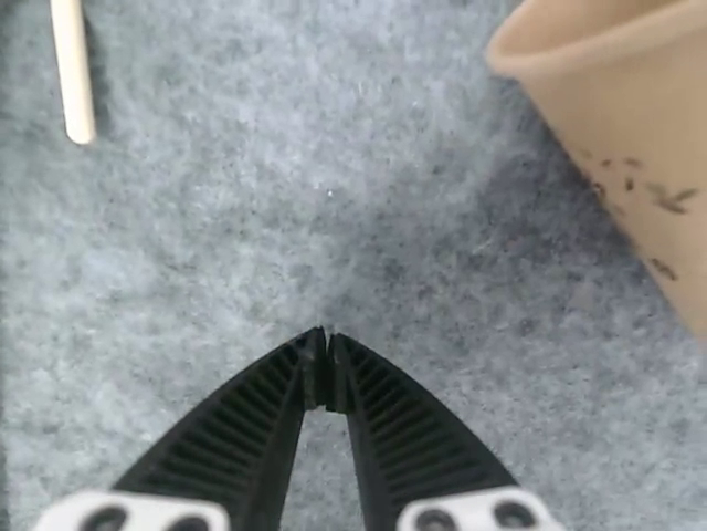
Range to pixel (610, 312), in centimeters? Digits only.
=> 13.3
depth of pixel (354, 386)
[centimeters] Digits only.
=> 10.5
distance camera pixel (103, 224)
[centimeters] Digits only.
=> 12.1
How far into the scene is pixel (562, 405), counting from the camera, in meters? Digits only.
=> 0.141
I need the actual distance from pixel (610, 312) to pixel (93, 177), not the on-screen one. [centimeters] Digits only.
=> 13.5
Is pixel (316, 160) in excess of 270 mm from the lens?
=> No.
